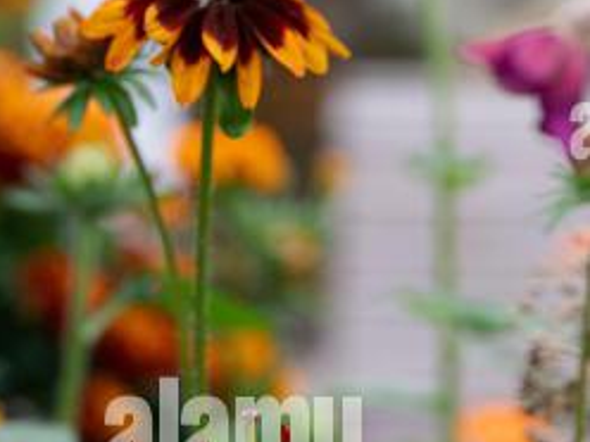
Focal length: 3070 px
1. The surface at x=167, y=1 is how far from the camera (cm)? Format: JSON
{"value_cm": 111.5}
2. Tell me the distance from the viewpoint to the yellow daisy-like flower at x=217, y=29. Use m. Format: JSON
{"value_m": 1.104}
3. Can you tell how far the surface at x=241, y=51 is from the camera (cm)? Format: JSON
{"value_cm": 112.3}
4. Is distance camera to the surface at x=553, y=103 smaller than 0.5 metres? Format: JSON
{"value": false}
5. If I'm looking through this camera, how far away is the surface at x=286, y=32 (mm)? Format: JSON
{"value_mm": 1128}
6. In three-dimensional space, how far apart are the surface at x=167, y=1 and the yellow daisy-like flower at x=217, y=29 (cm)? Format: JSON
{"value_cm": 2.4}
